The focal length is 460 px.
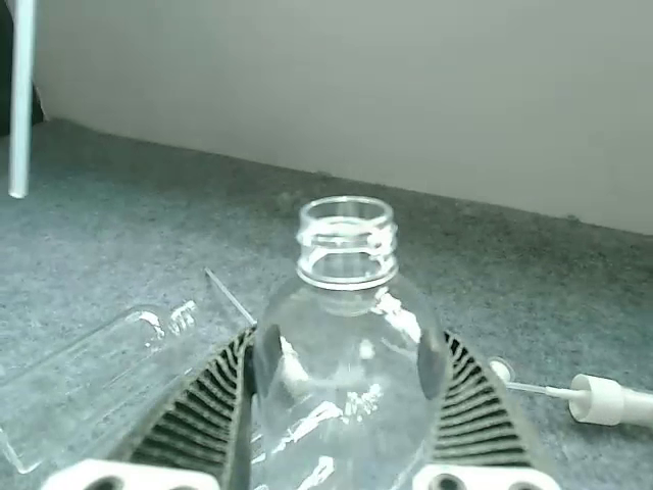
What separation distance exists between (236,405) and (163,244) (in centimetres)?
32.2

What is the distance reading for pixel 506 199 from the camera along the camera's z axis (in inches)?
17.22

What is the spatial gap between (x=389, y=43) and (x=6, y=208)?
1.303 feet

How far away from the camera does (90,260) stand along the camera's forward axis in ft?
1.21

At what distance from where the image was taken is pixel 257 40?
476 millimetres

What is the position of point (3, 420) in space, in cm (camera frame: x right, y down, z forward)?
(-17.6, 9.2, 24.0)

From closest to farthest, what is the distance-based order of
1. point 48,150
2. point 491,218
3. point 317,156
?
1. point 491,218
2. point 317,156
3. point 48,150

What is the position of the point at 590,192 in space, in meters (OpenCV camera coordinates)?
(0.219, -0.046, 0.402)

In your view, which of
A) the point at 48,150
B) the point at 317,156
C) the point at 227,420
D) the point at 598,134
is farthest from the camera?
the point at 48,150

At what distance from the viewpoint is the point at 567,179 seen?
0.41 metres

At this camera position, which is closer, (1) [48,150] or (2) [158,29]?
(2) [158,29]

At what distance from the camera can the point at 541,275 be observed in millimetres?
347

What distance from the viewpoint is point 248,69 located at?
0.50 metres

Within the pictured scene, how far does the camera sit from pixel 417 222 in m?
0.42

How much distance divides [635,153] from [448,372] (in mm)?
360

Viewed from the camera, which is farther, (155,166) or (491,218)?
(155,166)

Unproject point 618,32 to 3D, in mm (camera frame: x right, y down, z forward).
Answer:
(208, -158, 340)

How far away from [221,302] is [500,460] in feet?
0.87

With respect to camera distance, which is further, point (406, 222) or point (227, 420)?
point (406, 222)

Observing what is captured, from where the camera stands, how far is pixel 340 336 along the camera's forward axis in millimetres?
96

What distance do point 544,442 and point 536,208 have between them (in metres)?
0.25

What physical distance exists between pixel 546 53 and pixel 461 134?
93 mm

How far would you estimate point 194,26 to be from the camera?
501 millimetres
